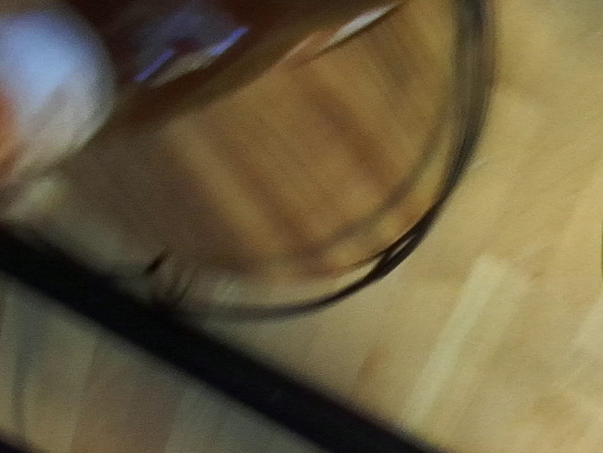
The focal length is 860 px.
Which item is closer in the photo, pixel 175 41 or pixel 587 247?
pixel 175 41

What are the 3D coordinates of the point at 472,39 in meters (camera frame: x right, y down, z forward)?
(0.066, -0.072, 0.331)

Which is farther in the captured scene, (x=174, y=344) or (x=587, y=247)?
(x=174, y=344)

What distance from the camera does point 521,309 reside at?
1.259ft

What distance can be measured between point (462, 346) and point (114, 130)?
0.228 metres

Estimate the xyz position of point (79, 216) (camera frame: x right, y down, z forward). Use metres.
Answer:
(-0.110, -0.004, 0.475)

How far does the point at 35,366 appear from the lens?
537 millimetres

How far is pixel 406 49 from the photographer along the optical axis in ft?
1.105

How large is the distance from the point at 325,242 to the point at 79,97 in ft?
0.614

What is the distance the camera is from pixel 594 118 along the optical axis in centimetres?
33.6

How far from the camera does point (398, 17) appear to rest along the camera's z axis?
333 millimetres

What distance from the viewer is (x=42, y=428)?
0.557 m

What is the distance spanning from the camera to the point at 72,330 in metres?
0.512

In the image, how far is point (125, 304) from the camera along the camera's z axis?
47.6 centimetres

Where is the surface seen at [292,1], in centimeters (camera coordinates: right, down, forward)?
(-0.1, -6.6, 26.3)

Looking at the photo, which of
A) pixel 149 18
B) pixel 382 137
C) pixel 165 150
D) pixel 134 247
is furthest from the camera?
pixel 134 247

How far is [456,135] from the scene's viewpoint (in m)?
0.347

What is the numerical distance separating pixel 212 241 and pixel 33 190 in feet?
0.391

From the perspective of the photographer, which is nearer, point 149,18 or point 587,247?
point 149,18

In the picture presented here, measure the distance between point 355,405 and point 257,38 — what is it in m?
0.249

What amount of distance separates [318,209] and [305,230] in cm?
1.3

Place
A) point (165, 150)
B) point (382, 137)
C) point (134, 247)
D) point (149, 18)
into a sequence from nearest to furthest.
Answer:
point (149, 18), point (382, 137), point (165, 150), point (134, 247)

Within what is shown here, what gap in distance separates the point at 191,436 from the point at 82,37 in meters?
0.332
